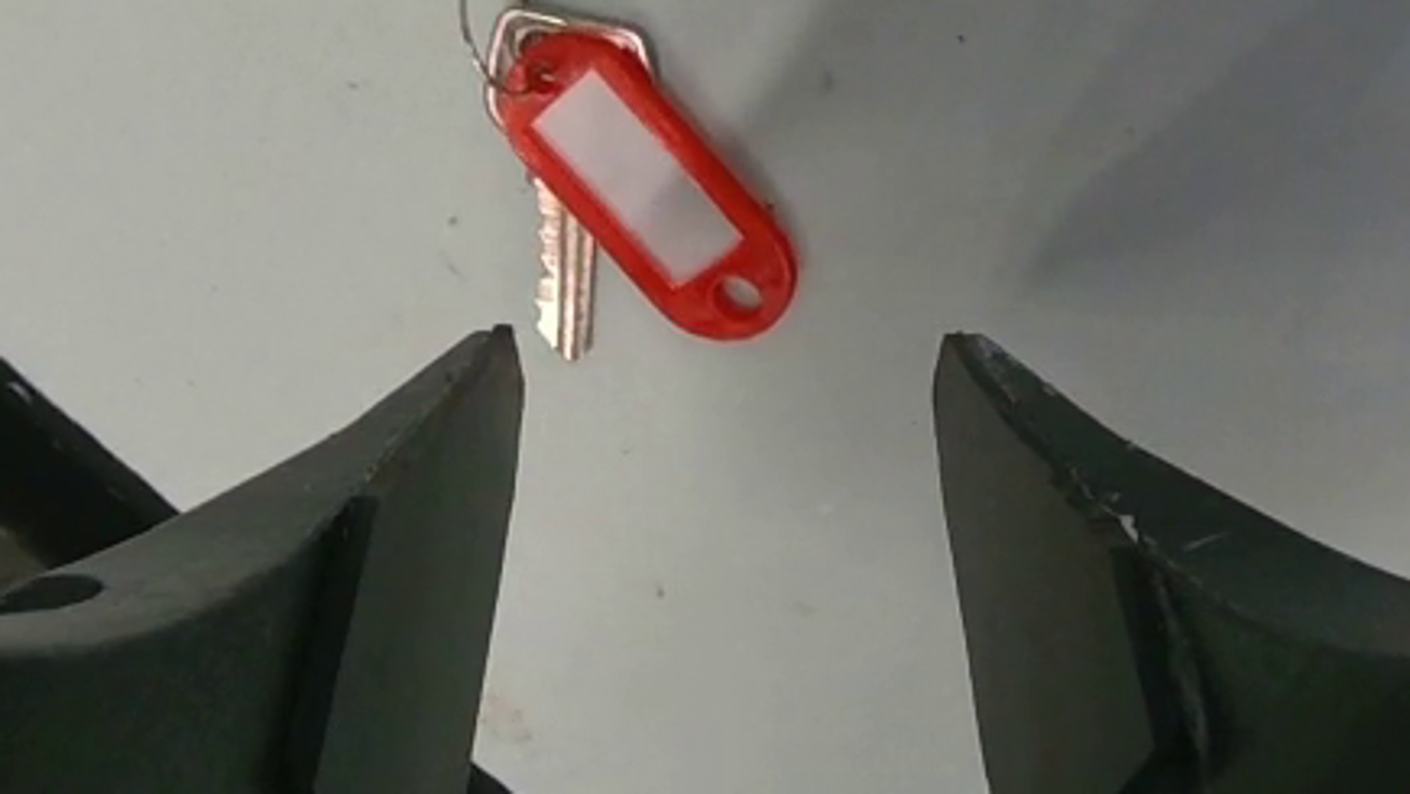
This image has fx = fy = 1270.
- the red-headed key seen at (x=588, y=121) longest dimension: 49 mm
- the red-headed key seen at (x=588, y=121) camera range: 168 mm
